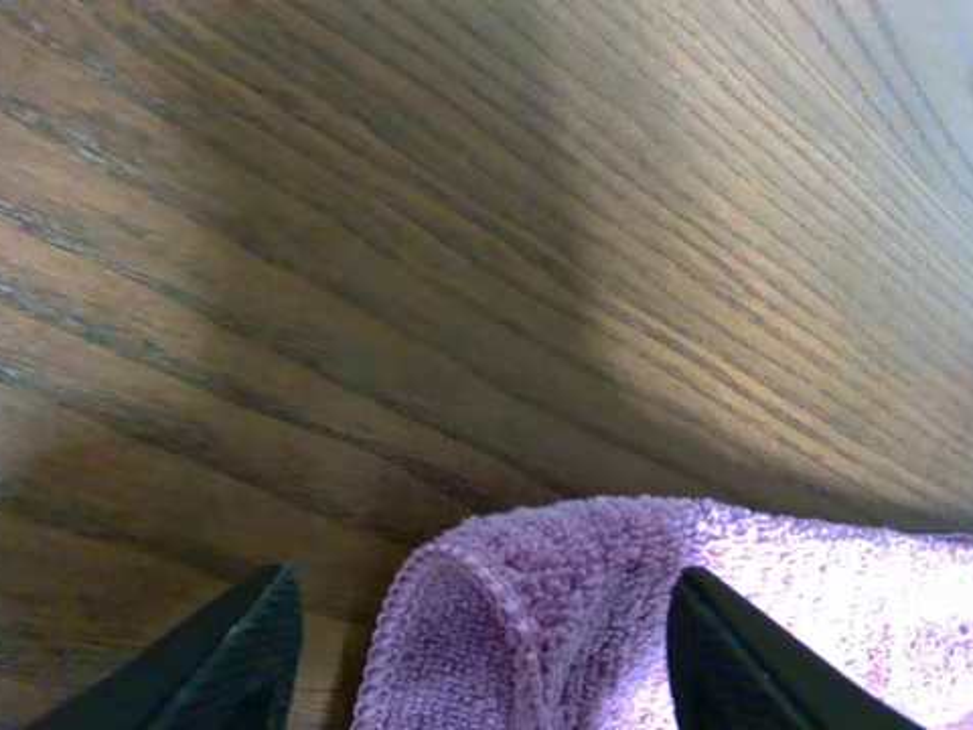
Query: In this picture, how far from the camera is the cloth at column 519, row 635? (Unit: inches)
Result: About 3.4 inches.
